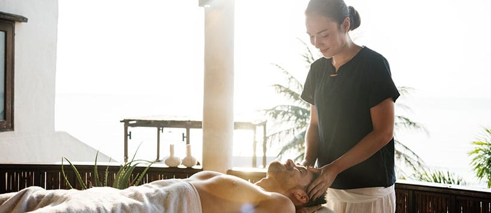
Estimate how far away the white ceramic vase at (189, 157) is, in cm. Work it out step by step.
Edge pixels: (189, 144), (189, 167)
Real size ≈ 18.9 cm
Size in pixels = 167 - 144 = 23 px
Focal length ≈ 480 px
Distance = focal length × real size / size in pixels = 480 × 18.9 / 23 = 394.4 cm
